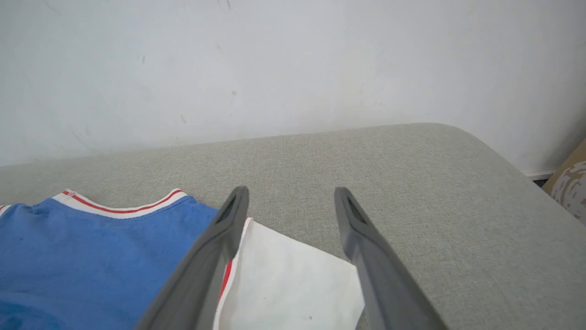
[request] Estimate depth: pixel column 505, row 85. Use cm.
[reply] 46.1
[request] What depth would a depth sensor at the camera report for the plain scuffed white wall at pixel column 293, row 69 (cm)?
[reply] 42.9
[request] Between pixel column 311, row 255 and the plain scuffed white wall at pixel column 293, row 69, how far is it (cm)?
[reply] 36.0
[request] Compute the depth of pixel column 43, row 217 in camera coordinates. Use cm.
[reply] 24.6
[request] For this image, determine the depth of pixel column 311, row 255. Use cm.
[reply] 20.5
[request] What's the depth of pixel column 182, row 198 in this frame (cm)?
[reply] 25.0
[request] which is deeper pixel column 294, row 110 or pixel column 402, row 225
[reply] pixel column 294, row 110
